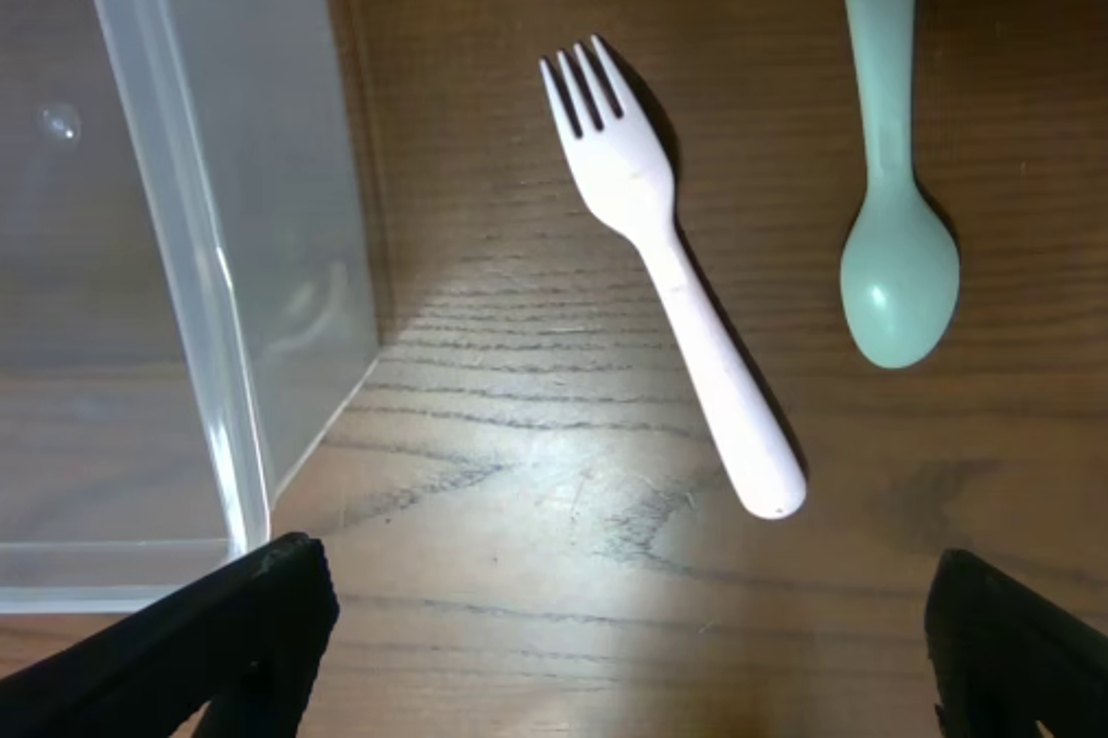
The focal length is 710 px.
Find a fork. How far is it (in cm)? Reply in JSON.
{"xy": [622, 176], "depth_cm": 19.4}
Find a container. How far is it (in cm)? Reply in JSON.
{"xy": [152, 340], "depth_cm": 22.8}
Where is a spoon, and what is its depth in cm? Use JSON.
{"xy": [901, 252], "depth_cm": 19.9}
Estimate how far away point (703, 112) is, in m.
0.198
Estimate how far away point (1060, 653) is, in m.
0.067
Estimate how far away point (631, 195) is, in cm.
19.6
